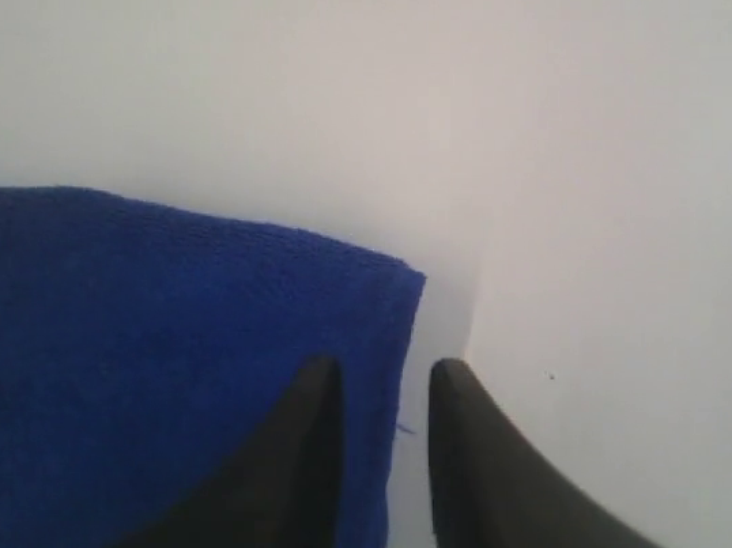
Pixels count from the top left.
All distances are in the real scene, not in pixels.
[INFO] d(the spot at (678, 67), the spot at (241, 278)): 12.6 centimeters
[INFO] straight-line distance the spot at (87, 318) to the spot at (585, 41): 14.6 centimeters
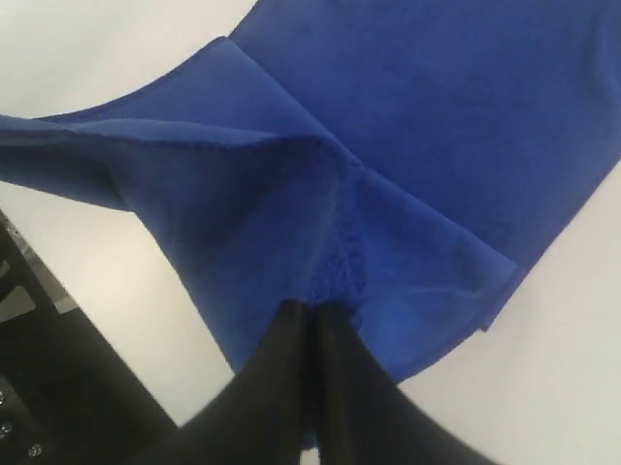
[INFO] d(the spot at (409, 393), the spot at (596, 210)): 17.8 centimeters
[INFO] straight-line distance the spot at (137, 69) to the spot at (171, 364): 24.9 centimeters
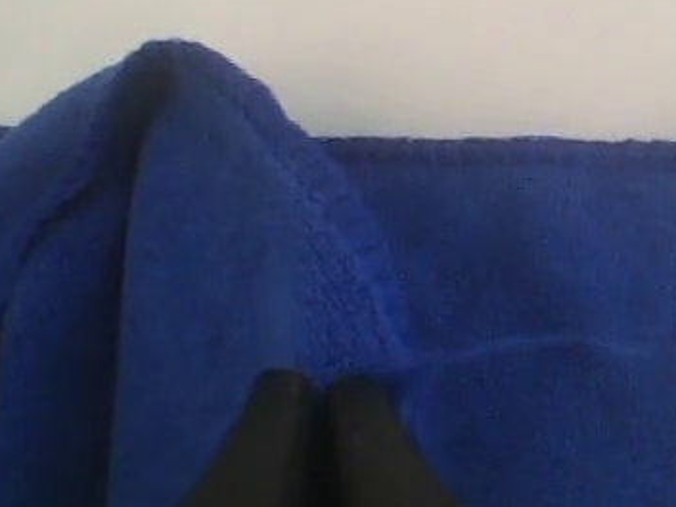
[INFO] d(the spot at (225, 12), the spot at (39, 272)): 6.9 centimeters
[INFO] straight-line distance the spot at (609, 224) to the spot at (642, 444): 3.7 centimeters
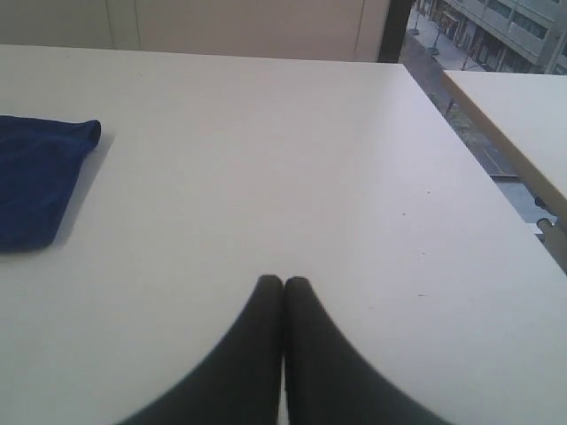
[INFO] d(the spot at (447, 307), the spot at (346, 204)): 13.1 centimeters
[INFO] straight-line distance the spot at (551, 96) to the spot at (122, 212): 65.9 centimeters
